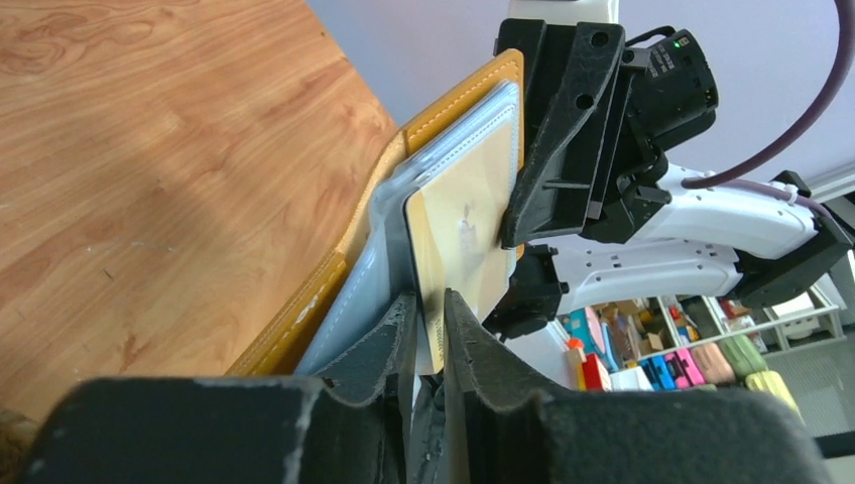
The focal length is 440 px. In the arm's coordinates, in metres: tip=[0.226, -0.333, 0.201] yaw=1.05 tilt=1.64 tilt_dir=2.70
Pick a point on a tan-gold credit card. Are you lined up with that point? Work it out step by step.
Tan-gold credit card: at (470, 222)
Going straight down, the gripper lands at: (155, 433)
Error right in the picture ≈ -0.006 m (measured parallel to the ground, though from here the point appears right of the landing spot)
Error up in the picture ≈ 0.017 m
Picture right, in the arm's axes = (cos(yaw), sin(yaw)) = (cos(1.05), sin(1.05)) = (0.498, 0.867)
Picture up, in the arm's axes = (-sin(yaw), cos(yaw)) = (-0.867, 0.498)
Move = error right * picture right + error up * picture up = -0.006 * (0.498, 0.867) + 0.017 * (-0.867, 0.498) = (-0.018, 0.003) m
New position = tip + move = (0.226, -0.333) + (-0.018, 0.003) = (0.208, -0.330) m
Length of the move = sqrt((-0.018)^2 + 0.003^2) = 0.018 m
Lined up (within 0.02 m)? 0.018 < 0.02, so yes
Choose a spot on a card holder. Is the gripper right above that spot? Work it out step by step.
Card holder: at (303, 312)
Going straight down, the gripper lands at: (155, 433)
Error right in the picture ≈ -0.046 m (measured parallel to the ground, though from here the point appears right of the landing spot)
Error up in the picture ≈ -0.033 m (measured parallel to the ground, though from here the point appears above the landing spot)
Picture right, in the arm's axes = (cos(yaw), sin(yaw)) = (cos(1.05), sin(1.05)) = (0.498, 0.867)
Picture up, in the arm's axes = (-sin(yaw), cos(yaw)) = (-0.867, 0.498)
Move = error right * picture right + error up * picture up = -0.046 * (0.498, 0.867) + (-0.033) * (-0.867, 0.498) = (0.006, -0.056) m
New position = tip + move = (0.226, -0.333) + (0.006, -0.056) = (0.232, -0.389) m
Length of the move = sqrt(0.006^2 + (-0.056)^2) = 0.056 m
Lined up (within 0.02 m)? 0.056 >= 0.02, so no
